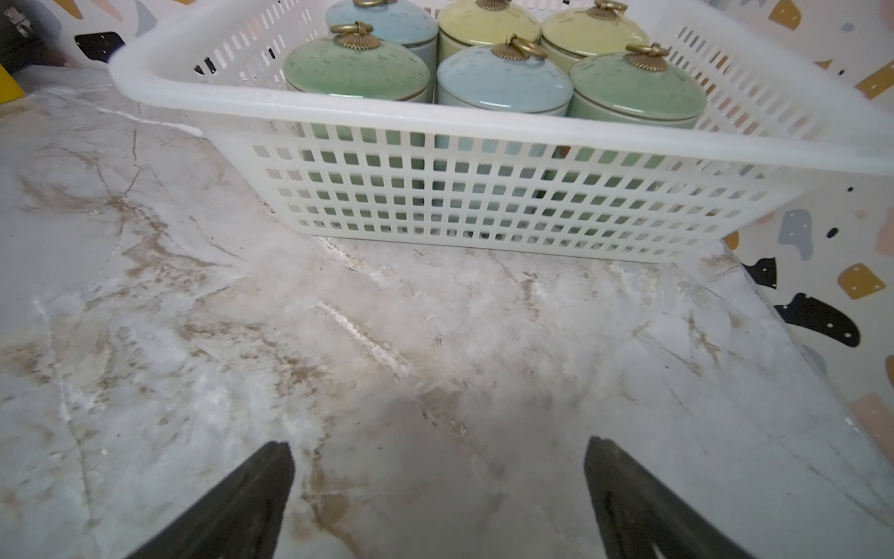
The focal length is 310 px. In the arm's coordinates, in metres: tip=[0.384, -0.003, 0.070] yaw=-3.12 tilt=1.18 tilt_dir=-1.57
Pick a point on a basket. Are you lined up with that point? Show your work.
Basket: at (374, 169)
Where the gripper would land, going straight down: (434, 492)
Offset right in the image ≈ -0.036 m
Offset up in the image ≈ 0.117 m
Image right, in the arm's axes = (cos(yaw), sin(yaw)) = (cos(-3.12), sin(-3.12)) = (-1.000, -0.022)
Image up, in the arm's axes = (-sin(yaw), cos(yaw)) = (0.022, -1.000)
Move = offset right × image right + offset up × image up = -0.036 × (-1.000, -0.022) + 0.117 × (0.022, -1.000) = (0.039, -0.116) m
Goal = tip + move = (0.384, -0.003) + (0.039, -0.116) = (0.423, -0.119) m
Length of the move = √(0.039² + (-0.116)²) = 0.122 m
Lined up (within 0.02 m)? 0.122 ≥ 0.02, so no
